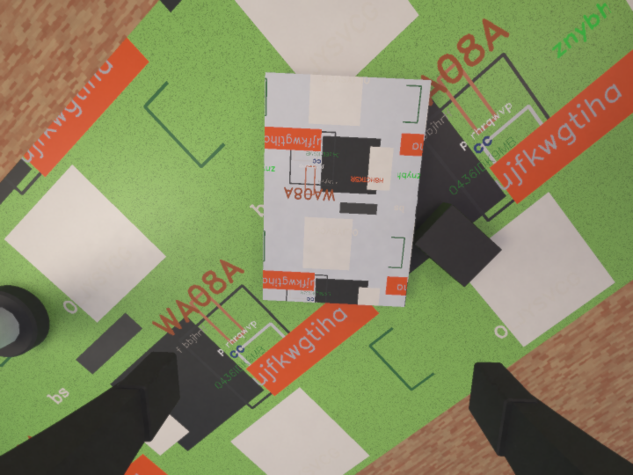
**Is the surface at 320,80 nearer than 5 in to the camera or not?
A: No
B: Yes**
A: No

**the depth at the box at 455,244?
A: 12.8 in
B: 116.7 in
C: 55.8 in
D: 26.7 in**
A: 12.8 in

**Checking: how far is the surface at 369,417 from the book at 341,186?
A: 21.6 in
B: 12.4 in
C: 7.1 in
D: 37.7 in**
B: 12.4 in

